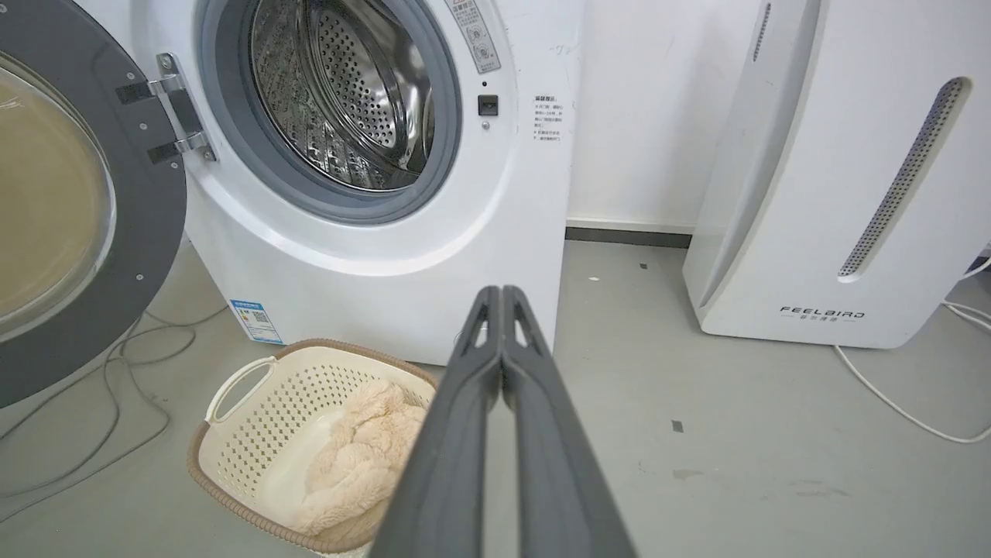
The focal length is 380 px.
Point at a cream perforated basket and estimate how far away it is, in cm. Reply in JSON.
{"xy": [256, 444], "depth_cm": 55.8}
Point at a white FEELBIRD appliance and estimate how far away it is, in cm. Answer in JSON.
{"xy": [841, 237], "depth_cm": 57.1}
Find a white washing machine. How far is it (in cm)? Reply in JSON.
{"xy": [352, 125], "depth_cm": 81.8}
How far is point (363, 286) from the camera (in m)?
0.61
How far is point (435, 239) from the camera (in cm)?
54.8
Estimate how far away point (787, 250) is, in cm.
60.7
